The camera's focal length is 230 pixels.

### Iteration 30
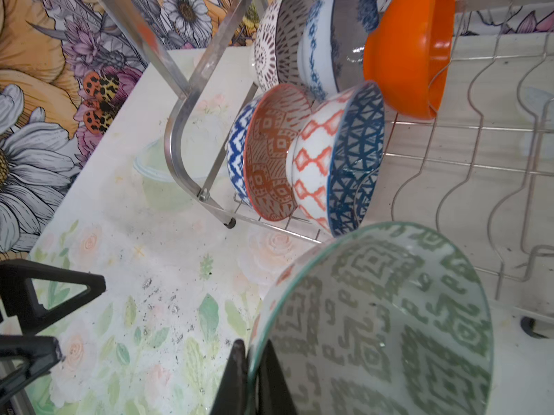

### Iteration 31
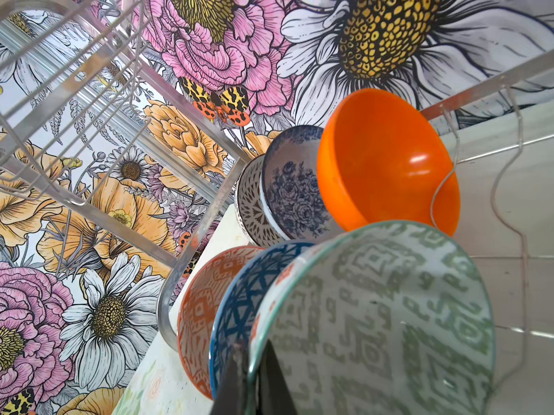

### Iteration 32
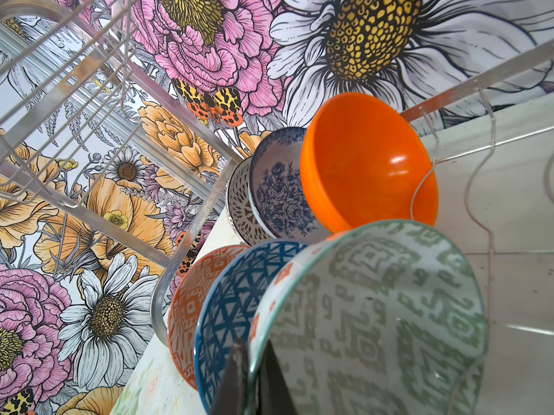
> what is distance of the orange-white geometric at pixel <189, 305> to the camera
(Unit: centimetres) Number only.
19.9
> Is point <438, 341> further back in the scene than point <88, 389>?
No.
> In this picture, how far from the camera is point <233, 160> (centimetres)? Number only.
32.0
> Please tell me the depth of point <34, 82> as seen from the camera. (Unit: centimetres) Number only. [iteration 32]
56.2
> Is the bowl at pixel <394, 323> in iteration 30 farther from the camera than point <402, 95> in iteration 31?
No.
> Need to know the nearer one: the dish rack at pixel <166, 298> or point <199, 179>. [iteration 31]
dish rack at pixel <166, 298>
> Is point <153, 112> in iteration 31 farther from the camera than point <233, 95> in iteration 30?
Yes.
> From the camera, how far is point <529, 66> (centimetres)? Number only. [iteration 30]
29.6
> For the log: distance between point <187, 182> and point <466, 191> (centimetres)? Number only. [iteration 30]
28.8
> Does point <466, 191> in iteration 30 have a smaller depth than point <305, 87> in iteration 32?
Yes.
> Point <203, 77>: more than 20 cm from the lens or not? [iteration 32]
Yes.
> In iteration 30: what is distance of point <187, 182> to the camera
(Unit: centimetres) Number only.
24.1
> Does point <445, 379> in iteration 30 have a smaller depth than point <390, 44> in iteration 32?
Yes.
